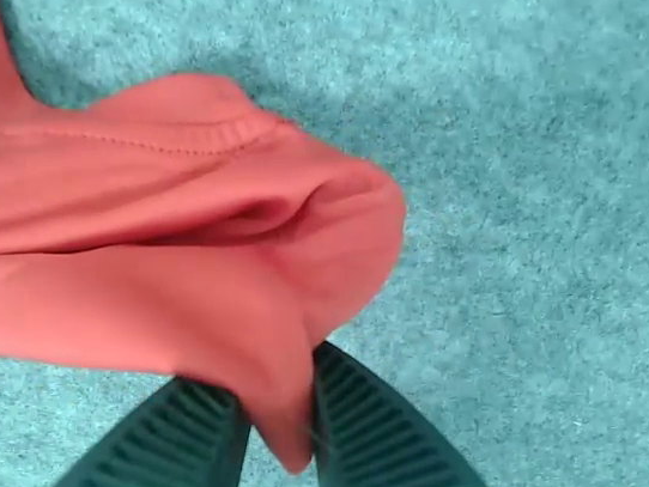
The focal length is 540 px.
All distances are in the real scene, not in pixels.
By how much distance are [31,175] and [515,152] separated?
15.8 centimetres

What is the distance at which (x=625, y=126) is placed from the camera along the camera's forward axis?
0.624 ft

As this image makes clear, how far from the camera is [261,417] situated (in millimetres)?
114

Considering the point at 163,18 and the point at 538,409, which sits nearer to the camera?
the point at 163,18

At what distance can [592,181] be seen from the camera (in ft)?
0.644

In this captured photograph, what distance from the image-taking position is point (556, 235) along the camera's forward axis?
0.665 feet

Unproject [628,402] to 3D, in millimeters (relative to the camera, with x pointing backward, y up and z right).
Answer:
(-228, -67, 128)

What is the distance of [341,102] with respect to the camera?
18.6cm

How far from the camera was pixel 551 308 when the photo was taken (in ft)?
0.697

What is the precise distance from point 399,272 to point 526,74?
0.267ft

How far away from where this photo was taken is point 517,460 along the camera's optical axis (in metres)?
0.236

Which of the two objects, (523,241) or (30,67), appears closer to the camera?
(30,67)

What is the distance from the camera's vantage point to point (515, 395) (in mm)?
225

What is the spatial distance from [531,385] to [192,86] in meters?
0.175

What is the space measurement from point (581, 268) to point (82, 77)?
19.1cm

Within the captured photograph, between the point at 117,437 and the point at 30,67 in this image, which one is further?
the point at 30,67

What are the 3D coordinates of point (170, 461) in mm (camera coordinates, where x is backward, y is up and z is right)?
(-88, -36, -25)
